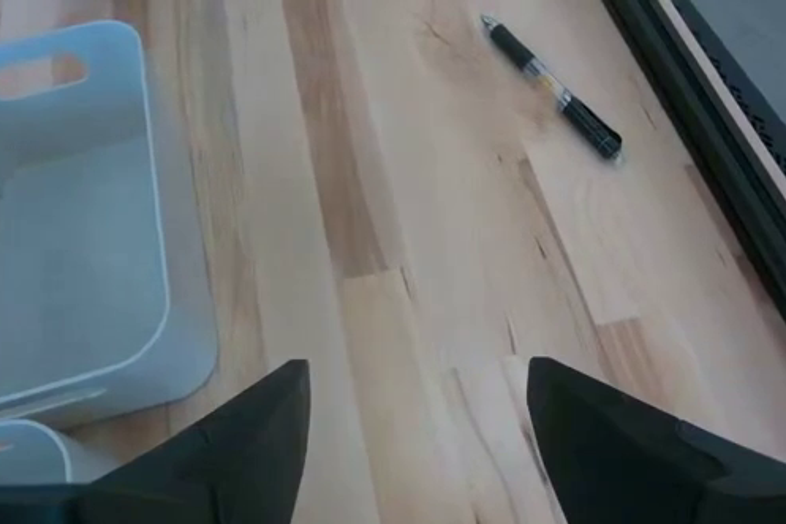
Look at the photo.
In the approach direction, what's the distance between the fingertips and the black pen (inches)? Round it. Format: JSON
Answer: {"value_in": 9}
Does reaching the black pen mean moving the hand left or right? Format: JSON
Answer: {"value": "right"}
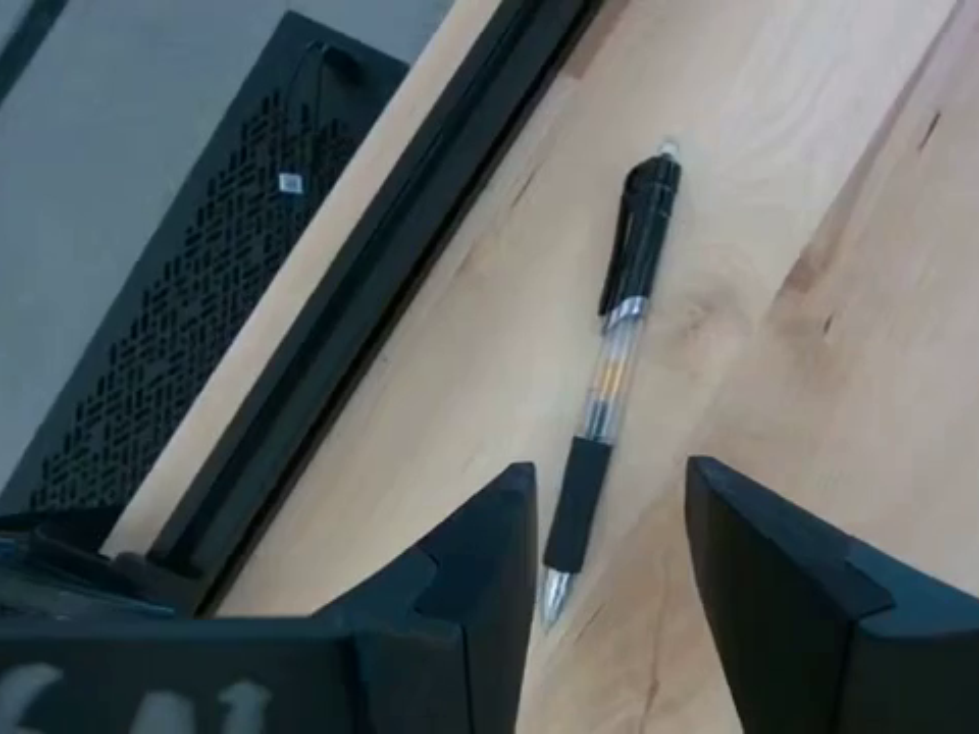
In the approach direction, what's the distance between the fingertips and the pen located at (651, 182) (inches)? Round it. Format: JSON
Answer: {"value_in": 4}
Does reaching the pen mean moving the hand left or right? Format: JSON
Answer: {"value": "right"}
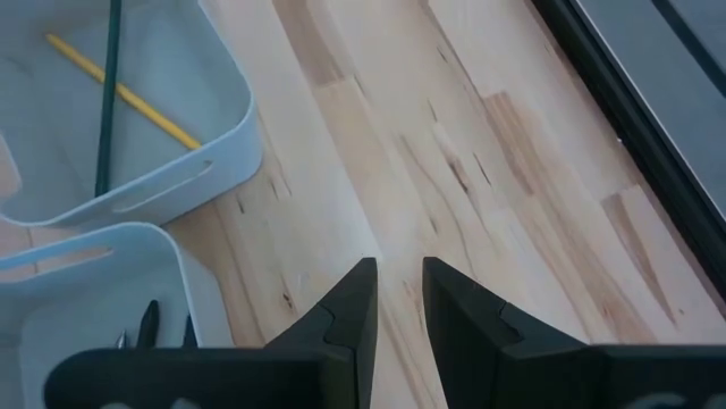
In the approach direction, what's the distance between the fingertips and the yellow pencil (inches)? Round it. Format: JSON
Answer: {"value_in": 8}
Does reaching the yellow pencil mean moving the hand left or right? Format: JSON
Answer: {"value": "left"}
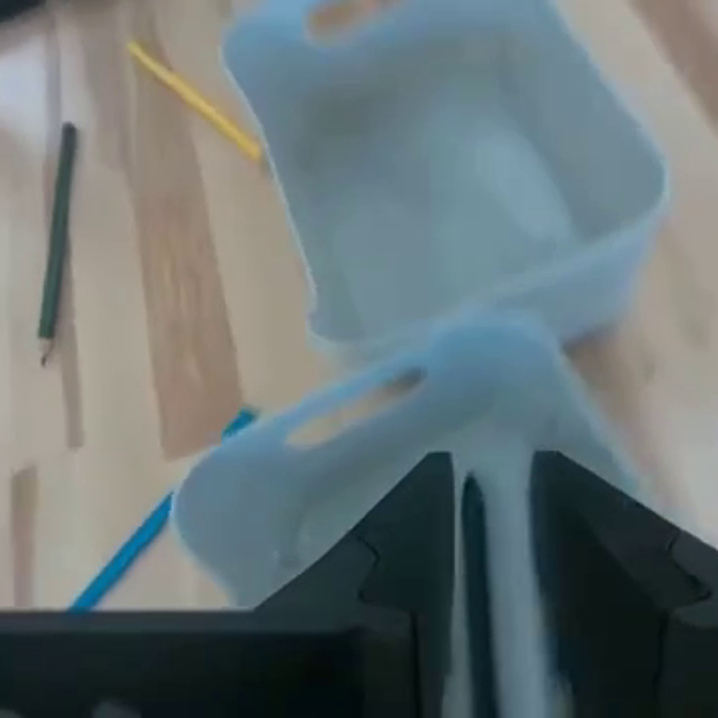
In the approach direction, what's the distance between the fingertips and the blue pencil located at (152, 527) (inches)? Round it. Format: JSON
Answer: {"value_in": 6}
Does reaching the dark green pencil located at (58, 240) mean moving the hand left or right? Format: JSON
Answer: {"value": "left"}
